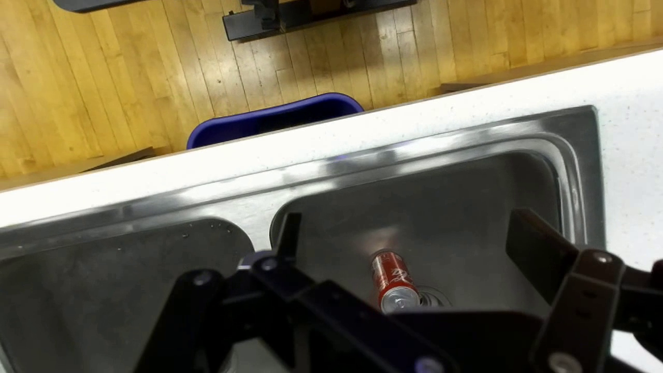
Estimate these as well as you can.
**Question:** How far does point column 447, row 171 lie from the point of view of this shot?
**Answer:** 0.56 meters

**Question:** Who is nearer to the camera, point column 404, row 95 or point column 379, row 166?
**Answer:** Point column 379, row 166

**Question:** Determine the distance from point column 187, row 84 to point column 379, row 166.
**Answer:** 1.00 meters

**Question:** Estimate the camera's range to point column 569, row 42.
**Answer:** 1.24 meters

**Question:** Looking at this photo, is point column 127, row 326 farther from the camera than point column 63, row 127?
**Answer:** Nope

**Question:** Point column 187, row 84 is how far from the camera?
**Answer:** 1.22 meters

